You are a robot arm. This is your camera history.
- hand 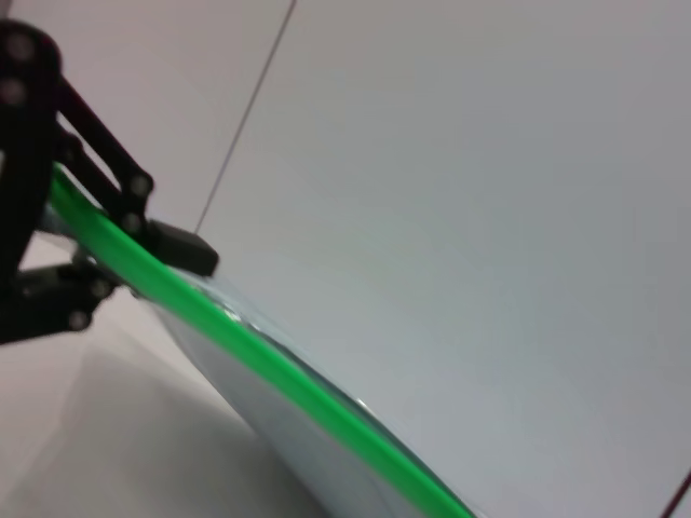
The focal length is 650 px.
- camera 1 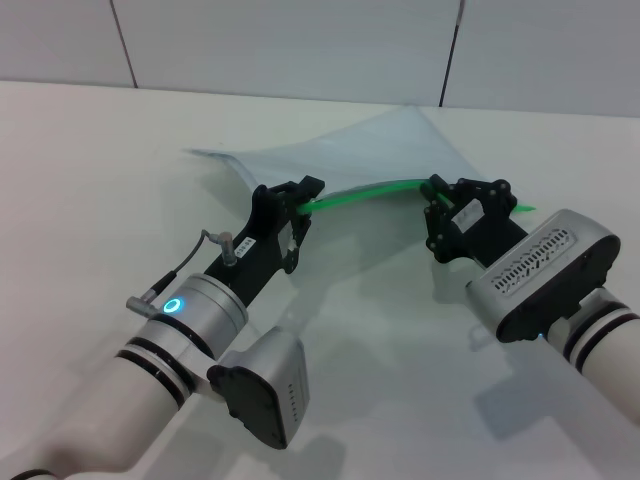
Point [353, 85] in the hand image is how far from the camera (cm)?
50.5 centimeters

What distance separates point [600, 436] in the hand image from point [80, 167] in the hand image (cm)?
33.0 centimeters

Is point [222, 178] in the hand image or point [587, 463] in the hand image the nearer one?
Point [587, 463] in the hand image

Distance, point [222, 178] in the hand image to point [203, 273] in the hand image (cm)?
36.8 centimeters

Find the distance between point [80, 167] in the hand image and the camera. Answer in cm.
18.6 centimeters

